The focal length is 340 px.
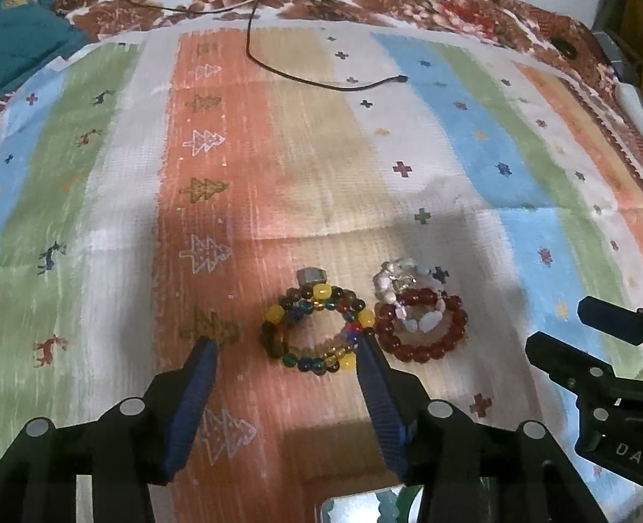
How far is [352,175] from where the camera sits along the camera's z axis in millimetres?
311

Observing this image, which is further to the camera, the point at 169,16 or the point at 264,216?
the point at 169,16

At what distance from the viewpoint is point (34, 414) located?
16.3 centimetres

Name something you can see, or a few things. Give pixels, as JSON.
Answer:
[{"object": "dark red bead bracelet", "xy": [421, 339]}, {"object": "black cable", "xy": [307, 82]}, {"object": "multicoloured bead bracelet", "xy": [317, 328]}]

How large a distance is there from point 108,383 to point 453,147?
40.8 centimetres

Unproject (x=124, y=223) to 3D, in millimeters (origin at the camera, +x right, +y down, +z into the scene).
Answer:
(-166, -33, 249)

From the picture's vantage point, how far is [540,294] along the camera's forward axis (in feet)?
0.92

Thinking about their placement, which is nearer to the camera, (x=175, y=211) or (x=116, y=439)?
(x=116, y=439)

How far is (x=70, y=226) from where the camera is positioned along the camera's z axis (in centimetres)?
23.8

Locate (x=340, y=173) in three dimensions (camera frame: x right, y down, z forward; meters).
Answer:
(0.019, -0.083, 0.311)

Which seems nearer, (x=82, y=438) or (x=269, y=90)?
(x=82, y=438)

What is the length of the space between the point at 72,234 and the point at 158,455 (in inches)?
10.35

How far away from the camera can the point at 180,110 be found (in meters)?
0.33

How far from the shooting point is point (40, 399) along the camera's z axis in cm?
17.1

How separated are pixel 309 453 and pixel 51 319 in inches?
8.75

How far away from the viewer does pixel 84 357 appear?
0.639ft

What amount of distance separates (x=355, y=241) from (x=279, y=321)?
0.306 ft

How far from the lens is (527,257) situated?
0.972 ft
